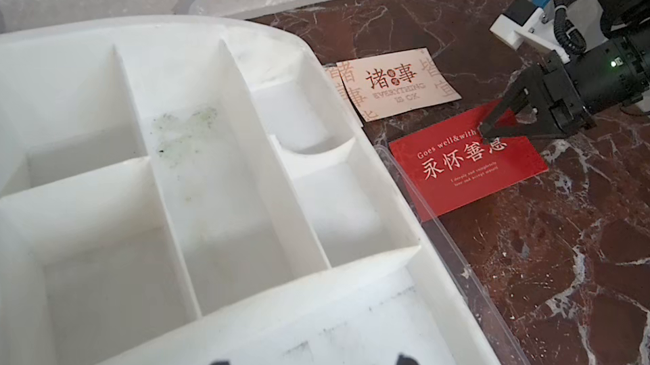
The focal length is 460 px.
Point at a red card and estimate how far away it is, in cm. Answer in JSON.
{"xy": [457, 167], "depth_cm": 52.9}
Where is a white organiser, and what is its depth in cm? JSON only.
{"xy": [187, 221], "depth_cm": 21.9}
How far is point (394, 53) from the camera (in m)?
0.633
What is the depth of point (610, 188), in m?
0.561
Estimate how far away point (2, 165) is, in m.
0.174
